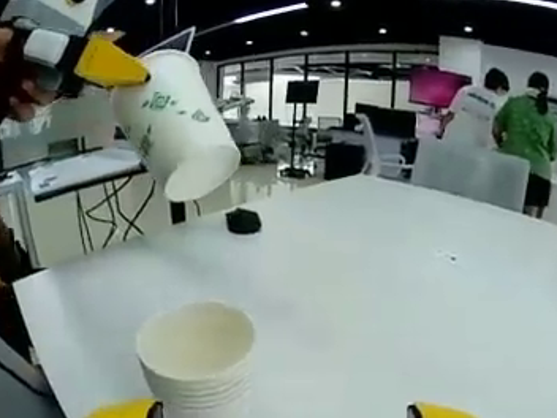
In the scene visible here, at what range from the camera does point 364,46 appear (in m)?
5.33

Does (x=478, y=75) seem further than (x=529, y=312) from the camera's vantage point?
Yes

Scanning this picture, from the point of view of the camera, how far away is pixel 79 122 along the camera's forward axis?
502.8 centimetres

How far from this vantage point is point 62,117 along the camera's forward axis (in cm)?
486.1

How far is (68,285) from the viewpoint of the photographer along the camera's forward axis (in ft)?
1.39

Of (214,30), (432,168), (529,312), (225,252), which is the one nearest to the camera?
(529,312)

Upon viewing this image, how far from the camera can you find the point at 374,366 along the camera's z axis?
0.972 ft

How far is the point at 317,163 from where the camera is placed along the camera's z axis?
5189 millimetres

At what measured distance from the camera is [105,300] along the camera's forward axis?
1.304ft

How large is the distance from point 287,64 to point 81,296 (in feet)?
19.93

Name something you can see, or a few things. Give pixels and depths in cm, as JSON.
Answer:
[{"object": "white table", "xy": [454, 314], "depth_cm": 38.0}, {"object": "single paper cup", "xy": [170, 124], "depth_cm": 18.1}]

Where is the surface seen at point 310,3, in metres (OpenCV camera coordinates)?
(0.414, -2.728, 3.802)

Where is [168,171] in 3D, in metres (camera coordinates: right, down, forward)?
(-0.063, -0.022, 0.184)

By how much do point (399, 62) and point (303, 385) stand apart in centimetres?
592.2

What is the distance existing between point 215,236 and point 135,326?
0.29m

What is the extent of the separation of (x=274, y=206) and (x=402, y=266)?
0.39m

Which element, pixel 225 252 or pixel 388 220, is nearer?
pixel 225 252

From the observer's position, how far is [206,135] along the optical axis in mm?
185
